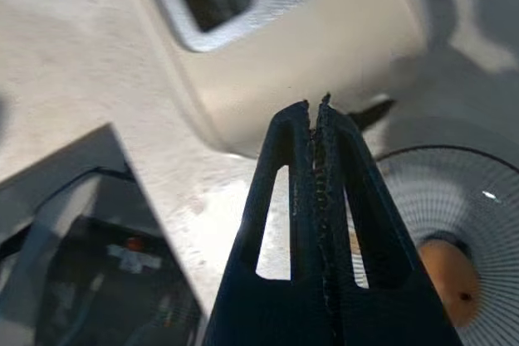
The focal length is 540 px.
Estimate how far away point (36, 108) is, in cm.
43.5
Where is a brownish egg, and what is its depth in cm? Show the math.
Location: (450, 269)
Edge pixels: (436, 240), (473, 318)
Apparent span = √((473 - 436)² + (318 - 240)²) = 86 px
True span ≈ 5.6 cm
Depth = focal length × true span / apparent span = 540 × 5.6 / 86 = 35.2 cm
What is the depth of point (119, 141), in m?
0.430
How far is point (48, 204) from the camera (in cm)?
114.6
